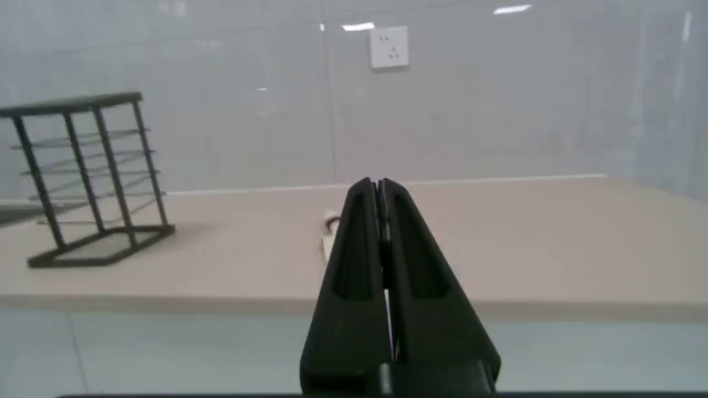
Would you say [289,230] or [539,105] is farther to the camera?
[539,105]

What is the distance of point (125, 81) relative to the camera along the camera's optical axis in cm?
96.5

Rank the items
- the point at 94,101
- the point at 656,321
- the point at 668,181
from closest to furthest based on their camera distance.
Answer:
the point at 656,321 → the point at 94,101 → the point at 668,181

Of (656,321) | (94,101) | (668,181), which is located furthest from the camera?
(668,181)

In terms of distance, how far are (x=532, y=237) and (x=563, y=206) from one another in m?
0.199

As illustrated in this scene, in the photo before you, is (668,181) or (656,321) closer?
(656,321)

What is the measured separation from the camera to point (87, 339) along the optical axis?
1.321ft

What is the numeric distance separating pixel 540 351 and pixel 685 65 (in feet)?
2.769

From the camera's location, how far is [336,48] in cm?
87.1

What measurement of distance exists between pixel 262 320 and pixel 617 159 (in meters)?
0.879

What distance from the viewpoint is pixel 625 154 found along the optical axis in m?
0.829

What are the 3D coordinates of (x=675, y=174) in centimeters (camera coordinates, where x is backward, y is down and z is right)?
(-82.5, -6.9, 74.3)

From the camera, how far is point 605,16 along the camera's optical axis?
78.5 centimetres

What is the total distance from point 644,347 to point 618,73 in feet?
2.380

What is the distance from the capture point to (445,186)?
845mm

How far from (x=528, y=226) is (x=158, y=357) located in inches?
19.94

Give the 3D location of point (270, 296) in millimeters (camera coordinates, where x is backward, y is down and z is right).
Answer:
(-342, 89, -79)

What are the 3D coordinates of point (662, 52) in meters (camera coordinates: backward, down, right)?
(-0.785, -0.335, 0.680)

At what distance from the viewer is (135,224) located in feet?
1.934

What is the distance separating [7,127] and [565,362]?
1.455 m

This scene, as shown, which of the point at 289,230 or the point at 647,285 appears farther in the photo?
the point at 289,230

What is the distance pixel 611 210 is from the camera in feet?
1.959

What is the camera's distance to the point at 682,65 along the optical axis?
2.577 ft
